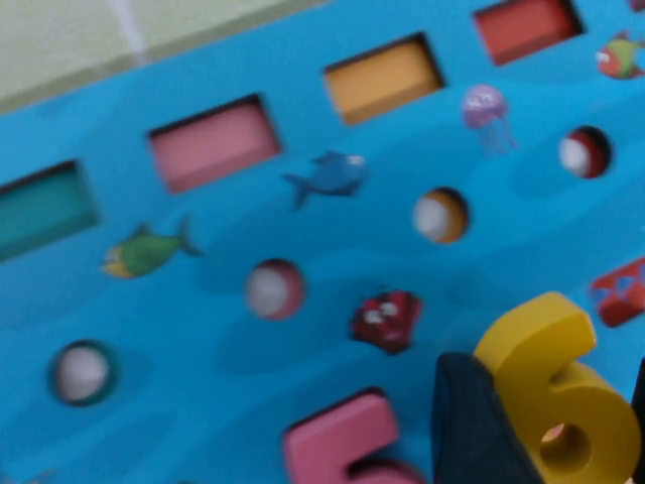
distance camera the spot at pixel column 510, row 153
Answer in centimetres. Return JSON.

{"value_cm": 13.0}

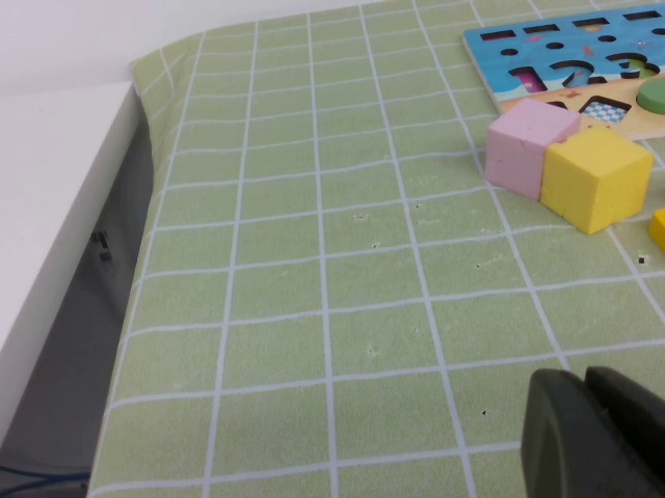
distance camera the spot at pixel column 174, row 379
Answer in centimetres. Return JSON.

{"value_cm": 28.5}

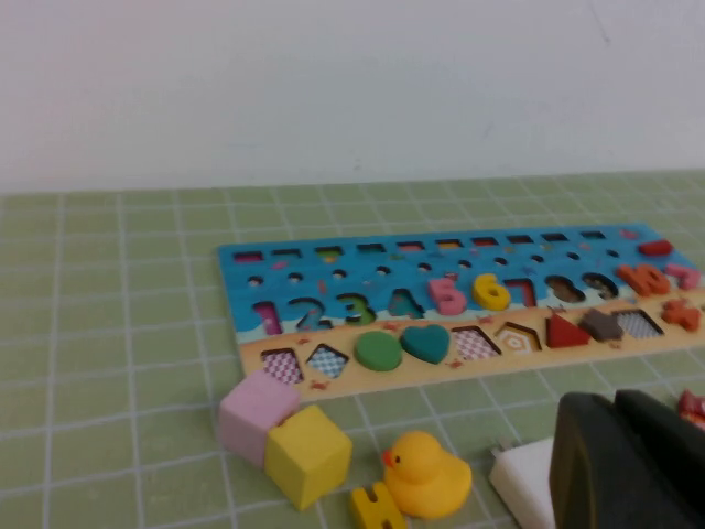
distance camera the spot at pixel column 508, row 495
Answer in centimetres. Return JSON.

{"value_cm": 40.4}

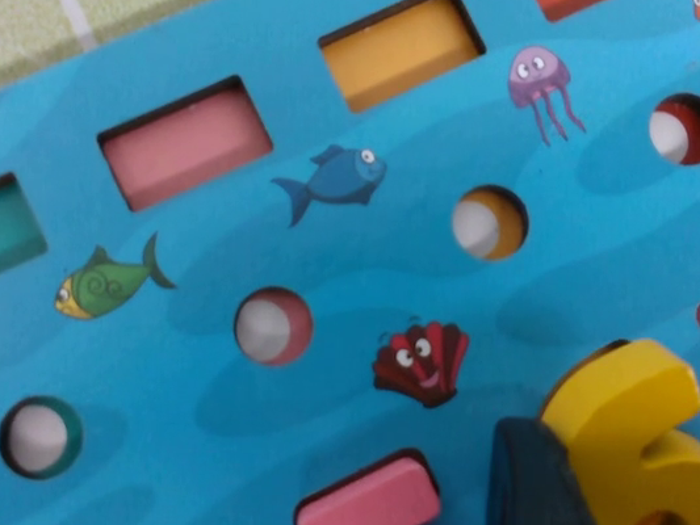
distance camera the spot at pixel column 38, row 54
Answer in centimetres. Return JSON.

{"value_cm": 12.6}

